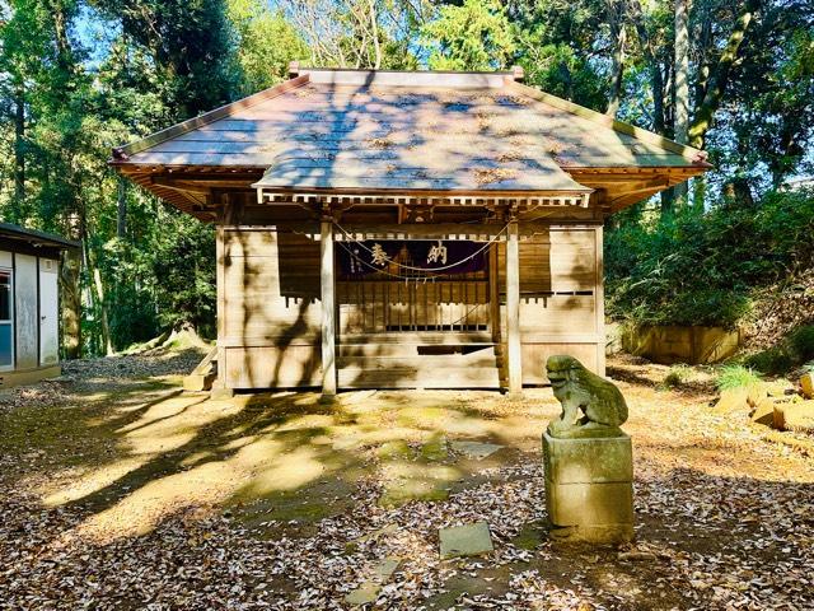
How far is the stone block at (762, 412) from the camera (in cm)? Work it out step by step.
Edge pixels: (767, 397), (767, 426)
Real size ≈ 34.1 cm
Size in the image = 426 - 397 = 29 px
Focal length ≈ 520 px
Depth = focal length · real size / size in the image = 520 · 34.1 / 29 = 611.4 cm
